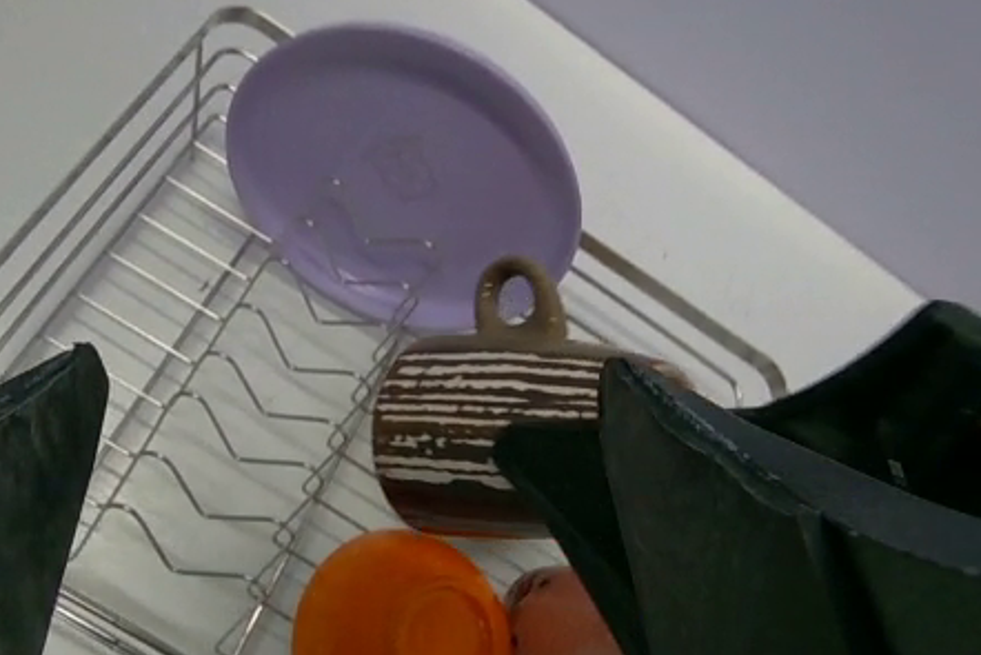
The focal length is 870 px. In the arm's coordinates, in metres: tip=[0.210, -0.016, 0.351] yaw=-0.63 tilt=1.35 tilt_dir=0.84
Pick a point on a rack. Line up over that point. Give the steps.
Rack: at (236, 476)
Going straight down, the gripper lands at: (93, 576)
Error right in the image ~ 0.068 m
Error up in the image ~ 0.057 m
Image right, in the arm's axes = (cos(yaw), sin(yaw)) = (cos(-0.63), sin(-0.63)) = (0.808, -0.589)
Image up, in the arm's axes = (-sin(yaw), cos(yaw)) = (0.589, 0.808)
Move = error right * image right + error up * image up = 0.068 * (0.808, -0.589) + 0.057 * (0.589, 0.808) = (0.089, 0.006) m
New position = tip + move = (0.210, -0.016) + (0.089, 0.006) = (0.299, -0.010) m
Distance to move = sqrt(0.089**2 + 0.006**2) = 0.089 m
Lined up before the move (within 0.02 m)? 0.089 >= 0.02, so no
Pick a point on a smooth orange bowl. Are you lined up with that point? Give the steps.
Smooth orange bowl: at (402, 625)
Going straight down, the gripper lands at: (93, 576)
Error right in the image ~ 0.133 m
Error up in the image ~ -0.022 m
Image right, in the arm's axes = (cos(yaw), sin(yaw)) = (cos(-0.63), sin(-0.63)) = (0.808, -0.589)
Image up, in the arm's axes = (-sin(yaw), cos(yaw)) = (0.589, 0.808)
Move = error right * image right + error up * image up = 0.133 * (0.808, -0.589) + (-0.022) * (0.589, 0.808) = (0.095, -0.096) m
New position = tip + move = (0.210, -0.016) + (0.095, -0.096) = (0.305, -0.112) m
Distance to move = sqrt(0.095**2 + (-0.096)**2) = 0.135 m
Lined up (within 0.02 m)? 0.135 >= 0.02, so no
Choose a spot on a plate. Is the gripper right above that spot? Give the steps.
Plate: at (398, 165)
Going straight down, the gripper lands at: (93, 576)
Error right in the image ~ 0.115 m
Error up in the image ~ 0.210 m
Image right, in the arm's axes = (cos(yaw), sin(yaw)) = (cos(-0.63), sin(-0.63)) = (0.808, -0.589)
Image up, in the arm's axes = (-sin(yaw), cos(yaw)) = (0.589, 0.808)
Move = error right * image right + error up * image up = 0.115 * (0.808, -0.589) + 0.210 * (0.589, 0.808) = (0.217, 0.102) m
New position = tip + move = (0.210, -0.016) + (0.217, 0.102) = (0.427, 0.086) m
Distance to move = sqrt(0.217**2 + 0.102**2) = 0.240 m
Lined up (within 0.02 m)? 0.240 >= 0.02, so no
